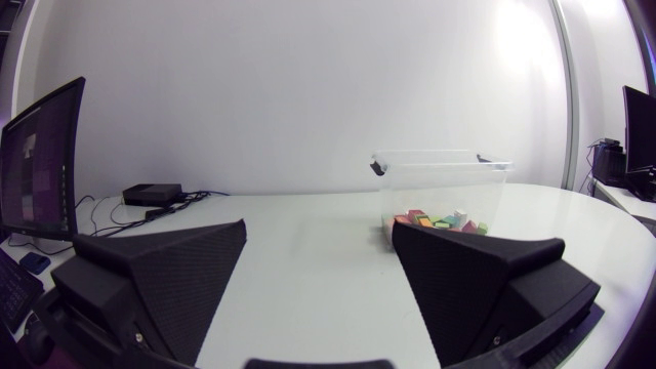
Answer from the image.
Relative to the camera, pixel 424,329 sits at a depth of 8.6 inches.
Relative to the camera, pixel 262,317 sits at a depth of 10.3 inches.
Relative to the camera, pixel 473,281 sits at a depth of 1.9 inches.
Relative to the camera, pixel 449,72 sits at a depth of 28.7 inches.
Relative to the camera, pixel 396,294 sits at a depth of 11.7 inches.
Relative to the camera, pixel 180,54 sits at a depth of 27.9 inches.
